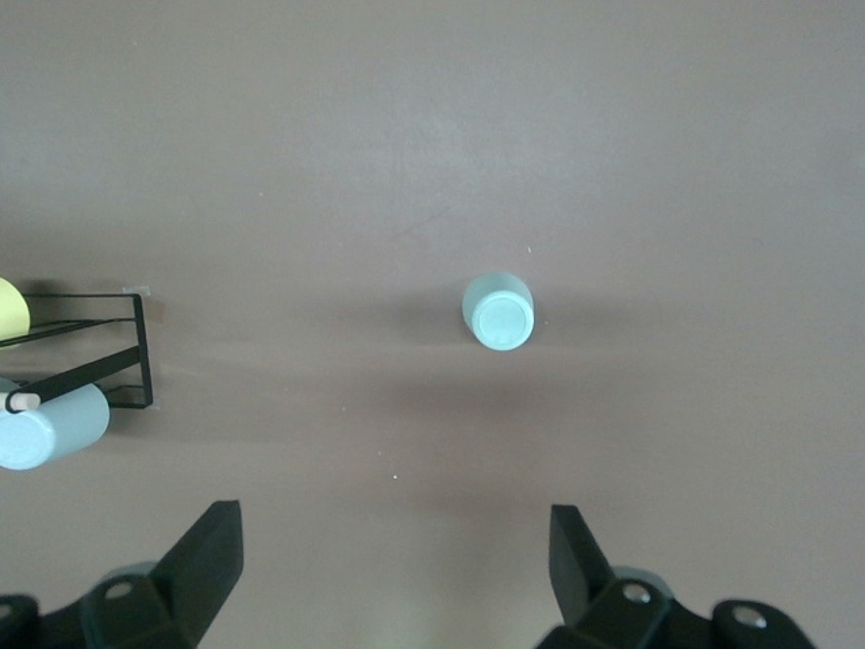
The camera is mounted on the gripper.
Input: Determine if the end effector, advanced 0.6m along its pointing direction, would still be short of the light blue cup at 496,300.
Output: No.
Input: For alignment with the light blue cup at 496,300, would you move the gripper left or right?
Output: right
